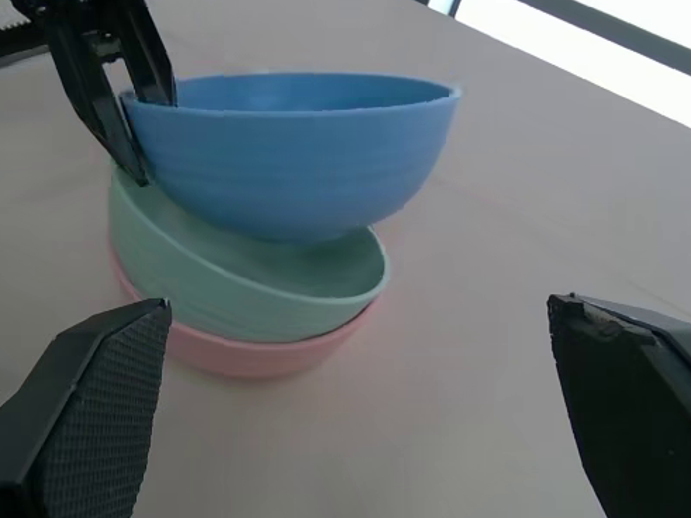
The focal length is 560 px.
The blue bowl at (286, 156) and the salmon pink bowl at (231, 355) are 9 cm apart.
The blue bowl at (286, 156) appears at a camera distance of 19 cm.
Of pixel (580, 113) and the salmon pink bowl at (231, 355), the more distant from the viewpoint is pixel (580, 113).
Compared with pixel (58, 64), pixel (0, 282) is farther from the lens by 6 cm.
